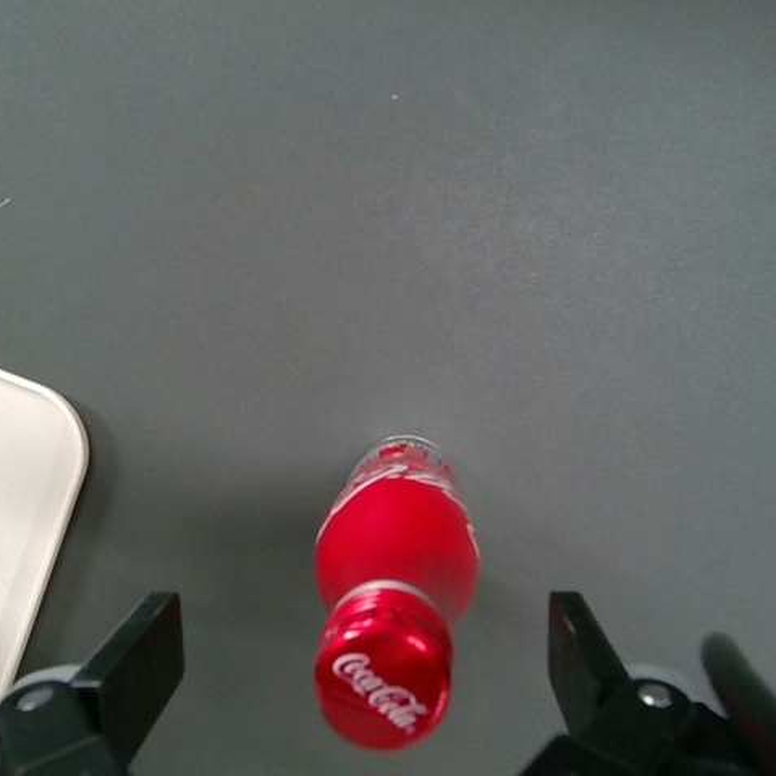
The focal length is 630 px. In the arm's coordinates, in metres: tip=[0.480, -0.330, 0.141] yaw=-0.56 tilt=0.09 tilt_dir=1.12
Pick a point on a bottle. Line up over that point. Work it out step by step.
Bottle: at (395, 548)
Spot straight below the gripper: (358, 602)
Offset right in the picture ≈ 0.009 m
Offset up in the picture ≈ 0.015 m
Picture right, in the arm's axes = (cos(yaw), sin(yaw)) = (cos(-0.56), sin(-0.56)) = (0.847, -0.531)
Picture up, in the arm's axes = (-sin(yaw), cos(yaw)) = (0.531, 0.847)
Move = offset right · picture right + offset up · picture up = 0.009 · (0.847, -0.531) + 0.015 · (0.531, 0.847) = (0.016, 0.008) m
Target = tip + move = (0.480, -0.330) + (0.016, 0.008) = (0.496, -0.322) m
Distance to move = √(0.016² + 0.008²) = 0.018 m
Lined up before moving (within 0.02 m)? 0.018 < 0.02, so yes
